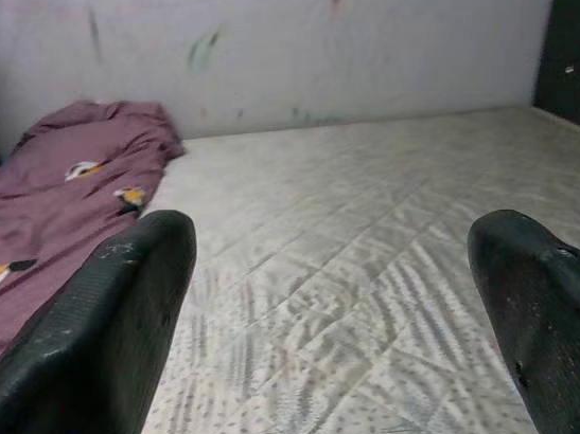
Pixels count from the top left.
From the look of it, the spot at pixel (174,239) is 0.092 m from the camera.
Of the spot at pixel (457,360) and the spot at pixel (204,192), the more distant from the viewpoint is the spot at pixel (204,192).
From the camera's viewpoint, the closer of the spot at pixel (511,412) and the spot at pixel (311,126) is the spot at pixel (511,412).
In camera coordinates, the spot at pixel (40,140) has a depth of 1.232 m.
The distance between the camera and the spot at pixel (109,257) comes out to 0.075 m.
